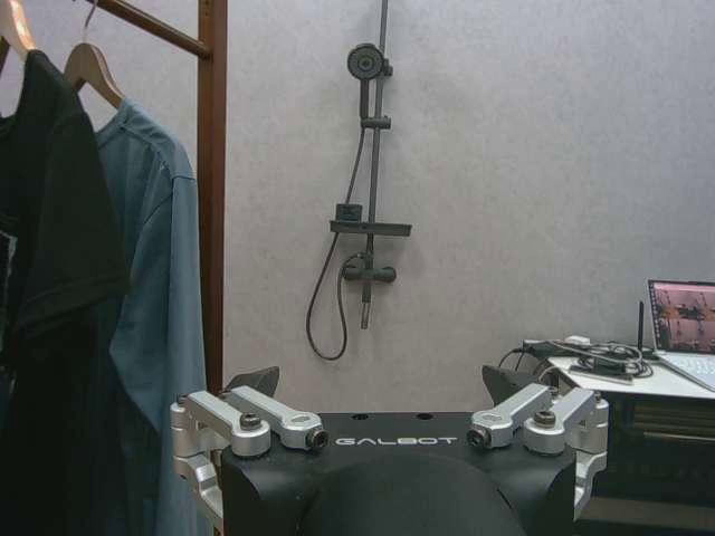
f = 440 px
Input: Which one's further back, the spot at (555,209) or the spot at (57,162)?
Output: spot at (555,209)
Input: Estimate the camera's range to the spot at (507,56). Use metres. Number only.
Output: 1.52
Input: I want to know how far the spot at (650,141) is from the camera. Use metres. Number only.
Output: 1.51
